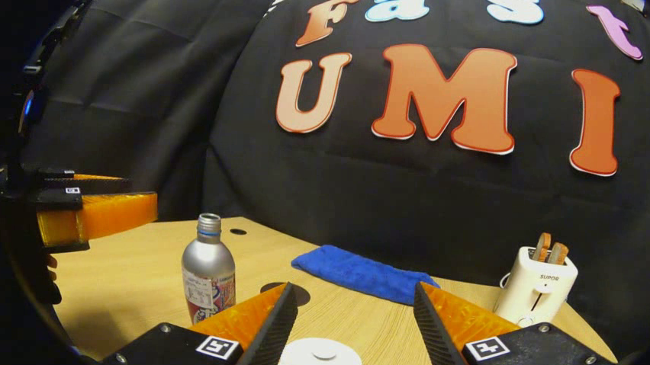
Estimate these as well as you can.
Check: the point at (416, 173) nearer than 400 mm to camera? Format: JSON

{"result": false}

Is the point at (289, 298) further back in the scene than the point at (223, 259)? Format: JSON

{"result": false}

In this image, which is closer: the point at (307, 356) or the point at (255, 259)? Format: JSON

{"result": "point at (307, 356)"}

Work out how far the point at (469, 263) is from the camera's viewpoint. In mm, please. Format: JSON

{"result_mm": 490}

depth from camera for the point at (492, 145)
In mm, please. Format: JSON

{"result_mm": 445}

